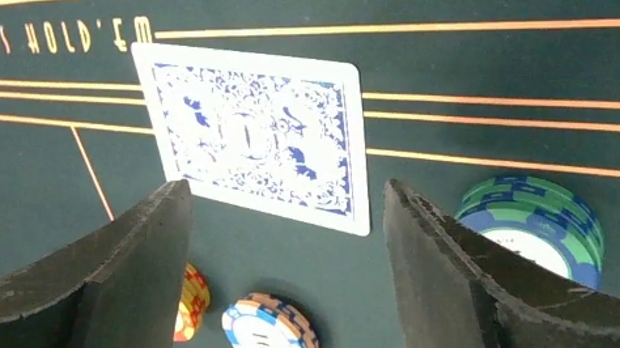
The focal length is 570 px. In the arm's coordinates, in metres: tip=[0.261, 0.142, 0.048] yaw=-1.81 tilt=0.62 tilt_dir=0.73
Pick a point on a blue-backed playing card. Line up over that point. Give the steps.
Blue-backed playing card: pixel (257, 115)
Going straight down, the gripper lands at: (348, 154)
Offset right in the picture ≈ -0.033 m
Offset up in the picture ≈ 0.006 m
Picture right, in the arm's axes = (cos(yaw), sin(yaw)) = (cos(-1.81), sin(-1.81)) = (-0.237, -0.972)
Picture up, in the arm's axes = (-sin(yaw), cos(yaw)) = (0.972, -0.237)
Move = offset right × picture right + offset up × picture up = -0.033 × (-0.237, -0.972) + 0.006 × (0.972, -0.237) = (0.014, 0.031) m
New position = tip + move = (0.261, 0.142) + (0.014, 0.031) = (0.275, 0.173) m
Distance to move = √(0.014² + 0.031²) = 0.034 m
Lined up already (within 0.02 m)? 0.034 ≥ 0.02, so no
